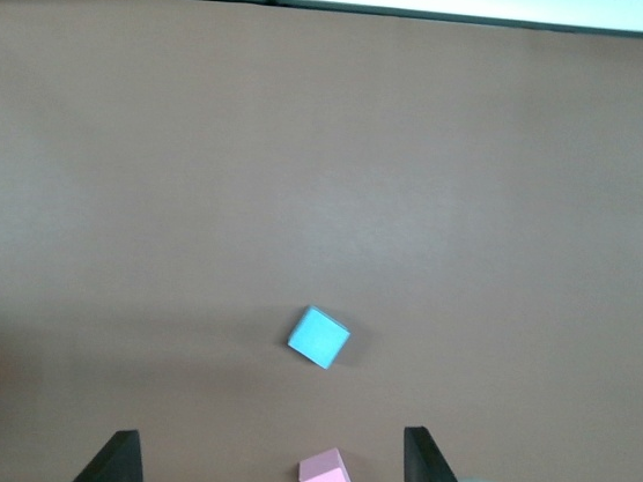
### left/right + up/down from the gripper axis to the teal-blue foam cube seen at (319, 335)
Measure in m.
Right: 0.037 m and down: 0.076 m

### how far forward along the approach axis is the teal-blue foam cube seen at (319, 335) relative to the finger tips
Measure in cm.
~42.6 cm

